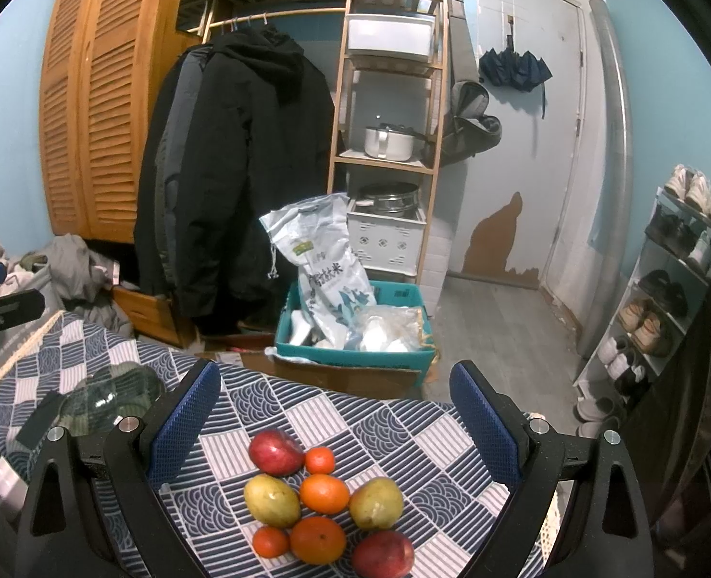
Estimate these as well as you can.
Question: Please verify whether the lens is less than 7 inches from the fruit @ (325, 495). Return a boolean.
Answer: False

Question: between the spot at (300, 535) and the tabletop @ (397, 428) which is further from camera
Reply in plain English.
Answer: Measured from the camera, the farther of the spot at (300, 535) and the tabletop @ (397, 428) is the tabletop @ (397, 428).

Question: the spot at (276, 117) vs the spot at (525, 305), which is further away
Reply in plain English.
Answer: Between the spot at (276, 117) and the spot at (525, 305), the more distant from the lens is the spot at (525, 305).

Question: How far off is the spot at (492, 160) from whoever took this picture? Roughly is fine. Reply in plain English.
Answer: From where the picture was taken, the spot at (492, 160) is about 54 inches away.

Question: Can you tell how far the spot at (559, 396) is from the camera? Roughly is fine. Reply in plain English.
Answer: The z-distance from the camera to the spot at (559, 396) is 37 inches.

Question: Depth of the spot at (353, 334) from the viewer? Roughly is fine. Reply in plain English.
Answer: Seen from the camera, the spot at (353, 334) lies at a depth of 26 inches.

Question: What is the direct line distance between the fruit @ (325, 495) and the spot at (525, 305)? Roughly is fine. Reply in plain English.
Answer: A string stretched from the fruit @ (325, 495) to the spot at (525, 305) would measure 64 inches.

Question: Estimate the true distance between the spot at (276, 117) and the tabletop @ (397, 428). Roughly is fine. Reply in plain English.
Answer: Taking depth into account, the spot at (276, 117) and the tabletop @ (397, 428) are 28 inches apart.

